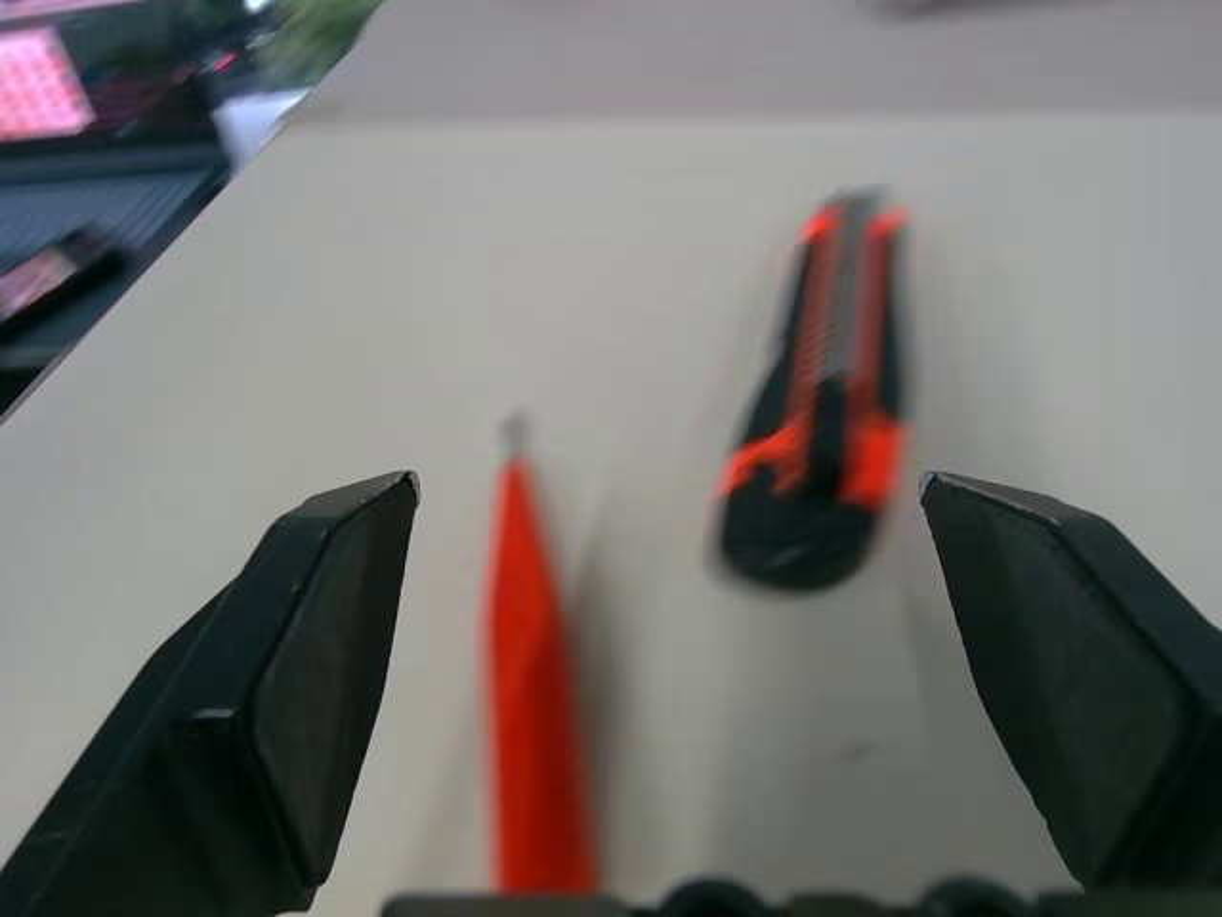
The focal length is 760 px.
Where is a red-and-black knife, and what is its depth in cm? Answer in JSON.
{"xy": [825, 430], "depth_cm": 17.4}
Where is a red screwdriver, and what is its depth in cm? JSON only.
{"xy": [531, 669], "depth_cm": 15.9}
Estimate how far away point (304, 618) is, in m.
0.067
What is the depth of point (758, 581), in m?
0.163
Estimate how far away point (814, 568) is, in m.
0.161
